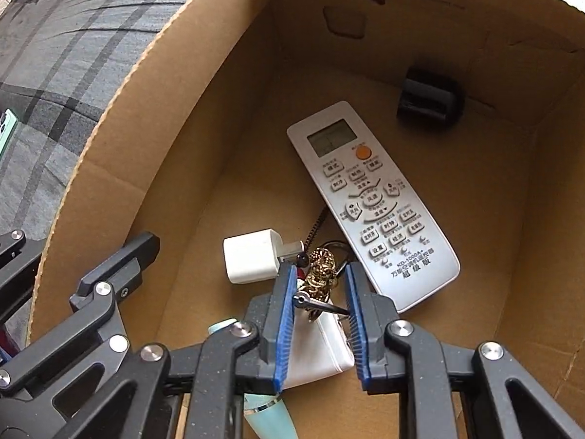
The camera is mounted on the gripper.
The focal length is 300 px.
Input: gripper aperture needed for the white remote, in inches? Use a full sentence.
Output: The true width of the white remote is 1.8 in.
Input: The cardboard box near [533, 187] from the white remote near [409, 259], distance, in inches? Use a full sentence.
Output: The distance from the cardboard box near [533, 187] to the white remote near [409, 259] is 4.3 in.
